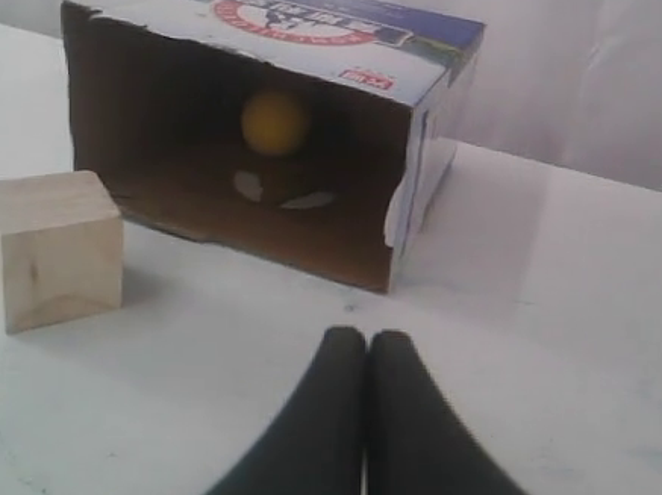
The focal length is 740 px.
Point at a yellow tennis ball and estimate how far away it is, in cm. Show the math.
Location: (276, 120)
Endpoints: (241, 124), (309, 124)
Size in the image = 309 - 241 = 68 px
Physical size ~ 5.7 cm
Distance = focal length * physical size / size in the image = 740 * 5.7 / 68 = 62.0 cm
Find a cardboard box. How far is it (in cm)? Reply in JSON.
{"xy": [165, 59], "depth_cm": 56.6}
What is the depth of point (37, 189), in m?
0.413
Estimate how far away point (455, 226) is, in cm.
57.3
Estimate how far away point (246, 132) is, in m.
0.631
